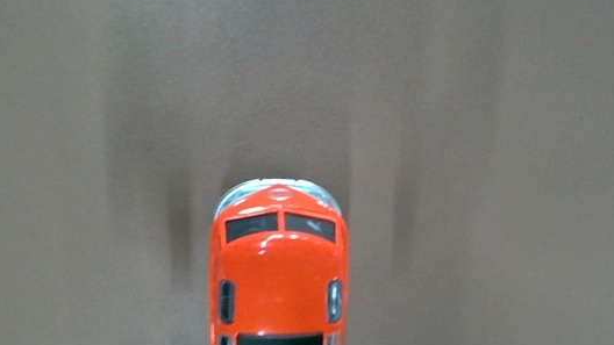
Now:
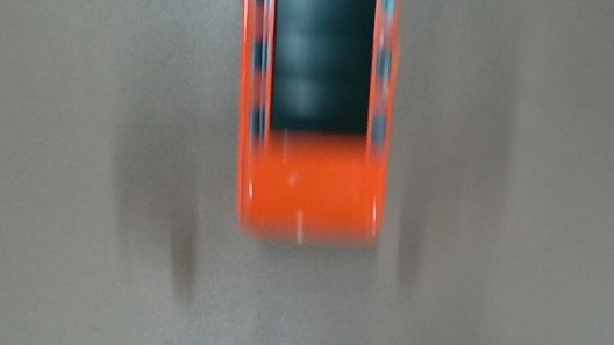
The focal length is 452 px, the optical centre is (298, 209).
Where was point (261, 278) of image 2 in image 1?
out of view
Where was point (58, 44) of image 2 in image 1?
out of view
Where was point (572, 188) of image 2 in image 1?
out of view
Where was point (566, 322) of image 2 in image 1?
out of view
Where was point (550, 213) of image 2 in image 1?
out of view
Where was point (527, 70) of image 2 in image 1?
out of view
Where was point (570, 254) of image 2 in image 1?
out of view
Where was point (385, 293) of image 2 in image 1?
out of view
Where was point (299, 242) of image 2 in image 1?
out of view
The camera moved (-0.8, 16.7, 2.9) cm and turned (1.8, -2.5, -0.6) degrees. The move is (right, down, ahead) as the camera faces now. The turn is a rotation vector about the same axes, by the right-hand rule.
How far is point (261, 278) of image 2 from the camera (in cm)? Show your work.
Same point in image 1: out of view, so can't triangulate
Depth by eye ≈ 18.0 cm
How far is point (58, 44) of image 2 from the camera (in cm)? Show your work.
Same point in image 1: out of view, so can't triangulate
Depth by eye ≈ 16.3 cm
